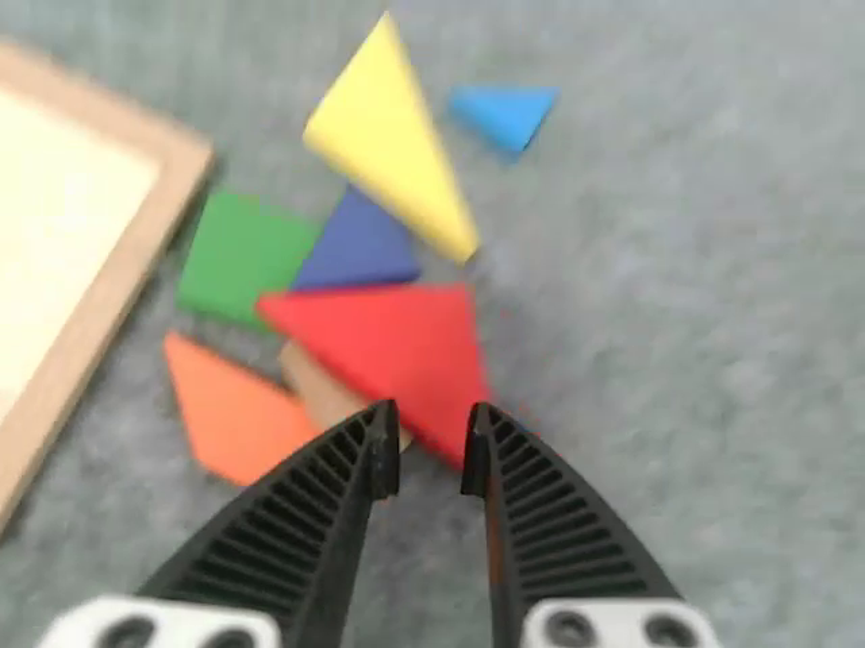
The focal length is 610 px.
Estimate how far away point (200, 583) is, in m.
0.079
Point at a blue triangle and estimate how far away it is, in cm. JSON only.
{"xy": [504, 112], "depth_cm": 23.6}
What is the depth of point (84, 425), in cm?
16.3
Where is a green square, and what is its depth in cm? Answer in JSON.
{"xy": [243, 257], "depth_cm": 18.5}
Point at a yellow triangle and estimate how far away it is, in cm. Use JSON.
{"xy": [393, 143], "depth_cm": 21.1}
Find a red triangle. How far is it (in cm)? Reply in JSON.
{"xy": [399, 346], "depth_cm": 18.8}
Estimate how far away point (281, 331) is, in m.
0.180
